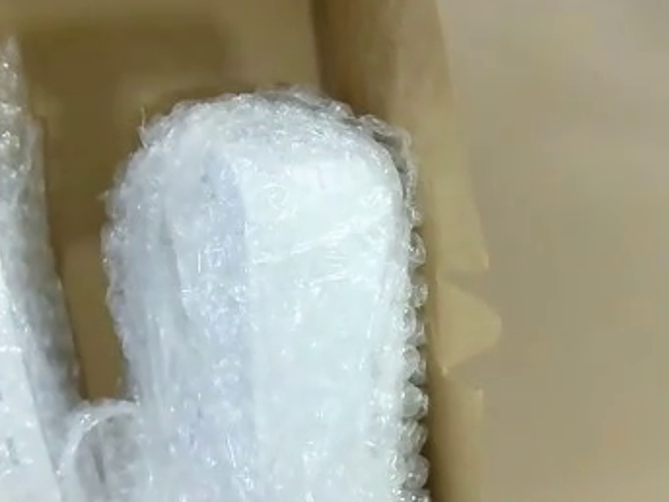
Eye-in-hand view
How much farther off is point [629, 236] than point [290, 337]?
11.3 cm
Tell me the distance from the viewpoint to point [207, 345].
15.4 cm
What is the depth value of point [471, 32]?
24.3 cm
what is distance of point [327, 403] to the camera
15.8 cm
At what distance from the camera does point [356, 267] appear?
15.8 cm
Depth reading at point [251, 446]?
15.4 cm
